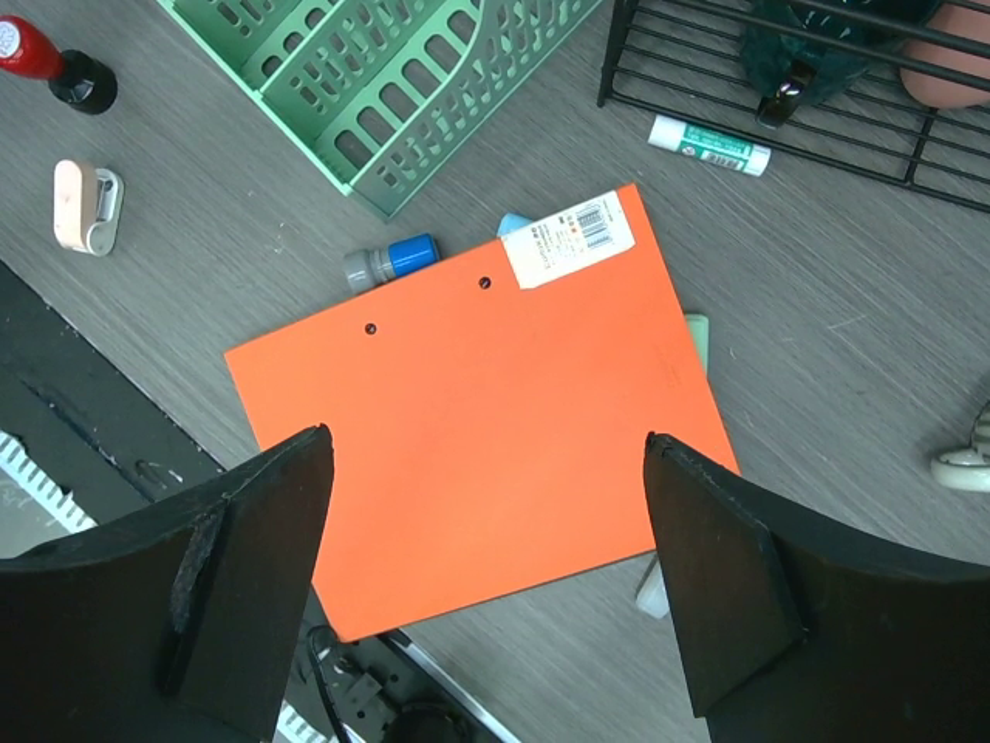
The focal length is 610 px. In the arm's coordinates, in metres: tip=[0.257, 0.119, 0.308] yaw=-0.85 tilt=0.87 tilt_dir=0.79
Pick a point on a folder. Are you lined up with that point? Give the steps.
Folder: pixel (489, 406)
Where the gripper would land if lowered vertically: (527, 394)
Gap right in the picture ≈ -0.026 m
Gap up in the picture ≈ -0.009 m
Picture right, in the arm's axes = (cos(yaw), sin(yaw)) = (cos(-0.85), sin(-0.85)) = (0.660, -0.751)
Picture up, in the arm's axes = (-sin(yaw), cos(yaw)) = (0.751, 0.660)
Move = gap right × picture right + gap up × picture up = -0.026 × (0.660, -0.751) + (-0.009) × (0.751, 0.660) = (-0.024, 0.014) m
Target = tip + move = (0.257, 0.119) + (-0.024, 0.014) = (0.233, 0.133) m
Length of the move = √((-0.024)² + 0.014²) = 0.028 m
Lined up (within 0.02 m)? 0.028 ≥ 0.02, so no
